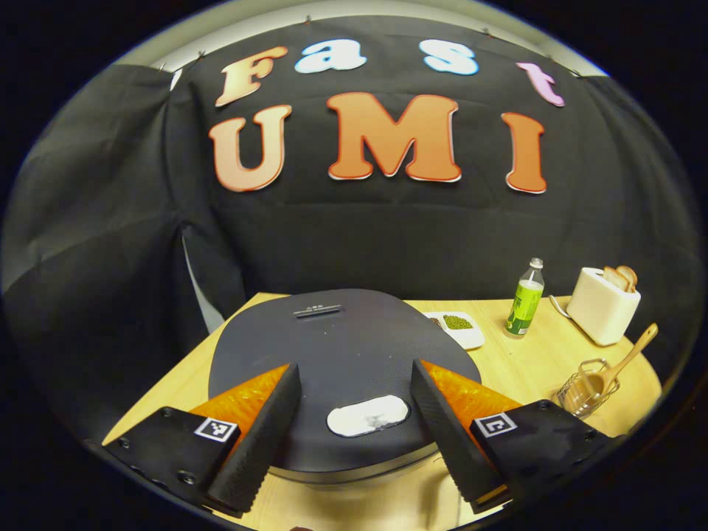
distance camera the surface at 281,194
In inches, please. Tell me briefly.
From where the picture was taken, the surface at 281,194 is about 25.9 inches away.

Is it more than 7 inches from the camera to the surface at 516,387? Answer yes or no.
yes

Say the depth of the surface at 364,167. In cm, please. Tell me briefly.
Looking through the camera, the surface at 364,167 is about 58.8 centimetres away.

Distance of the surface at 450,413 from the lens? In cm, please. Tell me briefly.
In camera coordinates, the surface at 450,413 has a depth of 7.8 centimetres.

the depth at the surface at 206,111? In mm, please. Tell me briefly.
Seen from the camera, the surface at 206,111 lies at a depth of 572 millimetres.

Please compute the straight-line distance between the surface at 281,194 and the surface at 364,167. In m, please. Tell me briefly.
The surface at 281,194 and the surface at 364,167 sit about 0.263 metres from each other.

